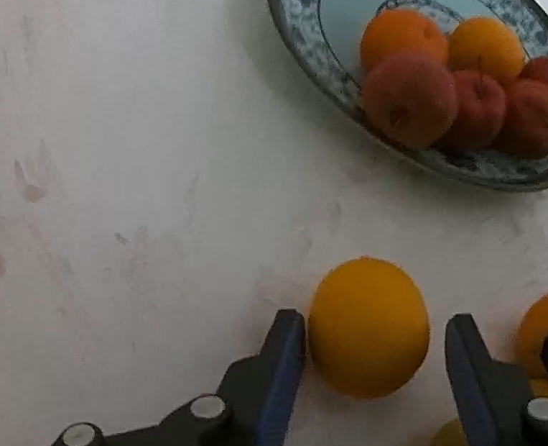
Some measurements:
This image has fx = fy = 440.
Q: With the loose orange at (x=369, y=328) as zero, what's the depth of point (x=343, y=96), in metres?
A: Close to 0.047 m.
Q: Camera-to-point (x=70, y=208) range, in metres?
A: Looks like 0.133 m.
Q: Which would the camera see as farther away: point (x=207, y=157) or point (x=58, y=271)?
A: Point (x=207, y=157), by depth.
